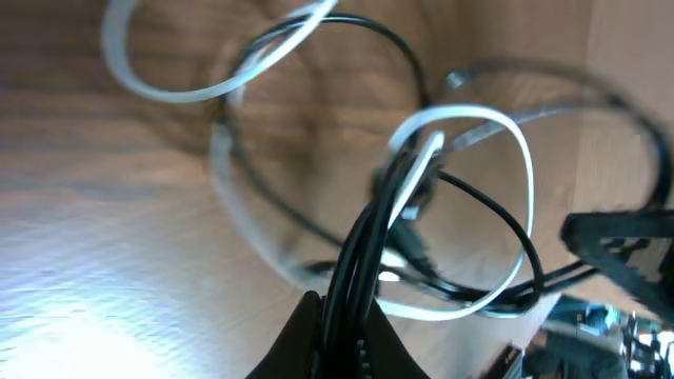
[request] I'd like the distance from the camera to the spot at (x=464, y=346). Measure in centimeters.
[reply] 44.3 cm.
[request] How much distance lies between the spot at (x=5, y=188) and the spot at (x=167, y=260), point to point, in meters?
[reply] 0.069 m.
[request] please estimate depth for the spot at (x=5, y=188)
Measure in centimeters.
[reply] 12.6 cm.
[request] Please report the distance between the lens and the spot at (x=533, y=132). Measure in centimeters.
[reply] 51.8 cm.
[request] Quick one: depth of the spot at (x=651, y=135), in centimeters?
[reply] 64.3 cm.
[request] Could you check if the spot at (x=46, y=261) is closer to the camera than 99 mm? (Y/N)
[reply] N.
